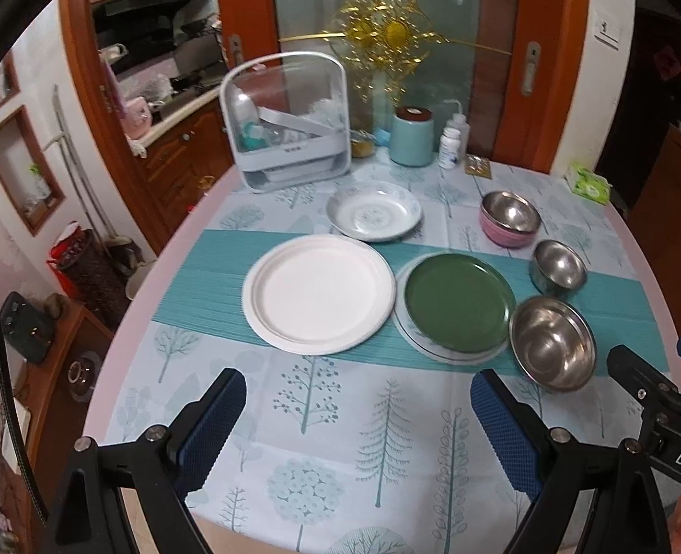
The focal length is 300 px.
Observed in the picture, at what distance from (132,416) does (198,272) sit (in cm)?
28.4

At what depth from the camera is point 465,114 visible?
680 millimetres

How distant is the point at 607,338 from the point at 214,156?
2.104m

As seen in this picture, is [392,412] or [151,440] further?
[392,412]

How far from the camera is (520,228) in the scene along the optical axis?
47.4 cm

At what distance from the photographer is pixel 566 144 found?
597 millimetres

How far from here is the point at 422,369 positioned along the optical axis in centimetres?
36.3

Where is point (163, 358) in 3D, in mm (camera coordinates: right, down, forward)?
(-282, 124, 394)

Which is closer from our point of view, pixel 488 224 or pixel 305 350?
pixel 305 350

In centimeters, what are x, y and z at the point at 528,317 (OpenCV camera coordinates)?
(27.0, 5.5, 36.1)

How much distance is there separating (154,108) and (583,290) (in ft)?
6.284

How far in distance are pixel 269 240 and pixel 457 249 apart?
34.5cm

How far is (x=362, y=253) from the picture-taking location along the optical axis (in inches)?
19.07

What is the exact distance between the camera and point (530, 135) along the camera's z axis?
2.076ft

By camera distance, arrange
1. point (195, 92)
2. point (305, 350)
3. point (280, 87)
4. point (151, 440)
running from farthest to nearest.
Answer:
1. point (195, 92)
2. point (280, 87)
3. point (305, 350)
4. point (151, 440)

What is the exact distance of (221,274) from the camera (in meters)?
0.496

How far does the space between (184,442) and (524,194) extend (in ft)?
2.547

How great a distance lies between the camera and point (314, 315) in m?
0.426

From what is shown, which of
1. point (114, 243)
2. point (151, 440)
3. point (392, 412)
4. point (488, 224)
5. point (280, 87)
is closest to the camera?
point (151, 440)

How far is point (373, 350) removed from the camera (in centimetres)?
38.7

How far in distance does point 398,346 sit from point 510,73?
0.731 metres

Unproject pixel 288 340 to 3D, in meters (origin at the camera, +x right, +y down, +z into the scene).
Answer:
(-0.070, 0.084, 0.387)

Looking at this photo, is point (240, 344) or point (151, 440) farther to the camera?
point (240, 344)
